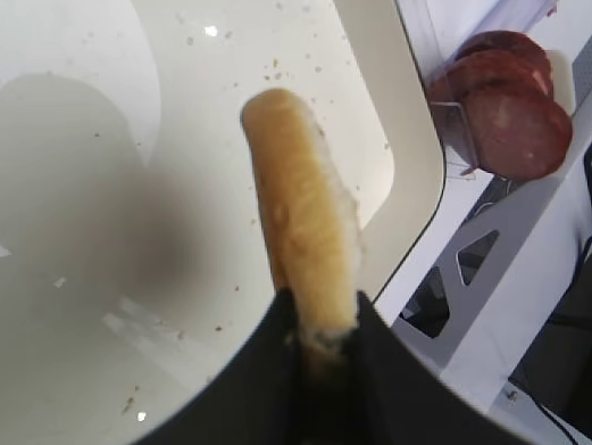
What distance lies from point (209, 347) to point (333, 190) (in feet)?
0.448

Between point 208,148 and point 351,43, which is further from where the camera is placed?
point 351,43

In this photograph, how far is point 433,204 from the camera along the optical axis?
0.888ft

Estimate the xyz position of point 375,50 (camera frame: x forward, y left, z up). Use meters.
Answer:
(0.237, -0.034, 0.074)

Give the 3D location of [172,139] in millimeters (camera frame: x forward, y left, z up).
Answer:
(188, 42, 28)

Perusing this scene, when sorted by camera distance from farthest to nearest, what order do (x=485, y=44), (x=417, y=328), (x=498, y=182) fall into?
(x=417, y=328) → (x=498, y=182) → (x=485, y=44)

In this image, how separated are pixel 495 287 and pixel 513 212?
0.068 metres

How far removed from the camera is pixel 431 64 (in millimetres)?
240

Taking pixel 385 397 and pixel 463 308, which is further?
pixel 463 308

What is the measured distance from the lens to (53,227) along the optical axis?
16.7 centimetres

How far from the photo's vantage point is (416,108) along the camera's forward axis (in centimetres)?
25.1

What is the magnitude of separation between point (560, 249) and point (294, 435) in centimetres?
41.2

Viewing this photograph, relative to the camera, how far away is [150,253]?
0.630 feet

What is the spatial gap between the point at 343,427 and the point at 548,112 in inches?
7.24

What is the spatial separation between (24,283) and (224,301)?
75mm

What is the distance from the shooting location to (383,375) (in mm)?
82

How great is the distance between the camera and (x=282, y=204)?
0.324 ft

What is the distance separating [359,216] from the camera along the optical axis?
27.0 cm

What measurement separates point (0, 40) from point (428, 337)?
450mm

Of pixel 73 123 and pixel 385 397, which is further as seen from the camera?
pixel 73 123

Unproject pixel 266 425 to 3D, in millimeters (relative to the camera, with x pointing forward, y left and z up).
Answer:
(69, 4, -25)

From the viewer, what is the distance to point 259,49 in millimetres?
206

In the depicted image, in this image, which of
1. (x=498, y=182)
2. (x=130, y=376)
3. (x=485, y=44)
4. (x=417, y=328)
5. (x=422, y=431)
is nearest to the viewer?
(x=422, y=431)
